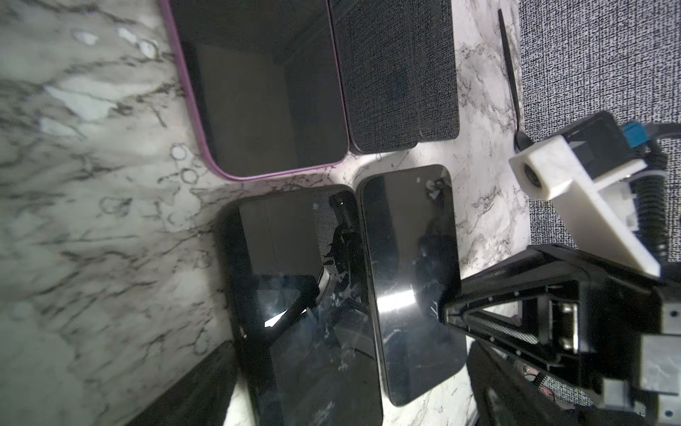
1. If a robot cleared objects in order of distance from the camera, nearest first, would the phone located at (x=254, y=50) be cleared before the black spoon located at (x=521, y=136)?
yes
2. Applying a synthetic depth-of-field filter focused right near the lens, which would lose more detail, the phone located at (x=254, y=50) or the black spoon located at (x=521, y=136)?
the black spoon
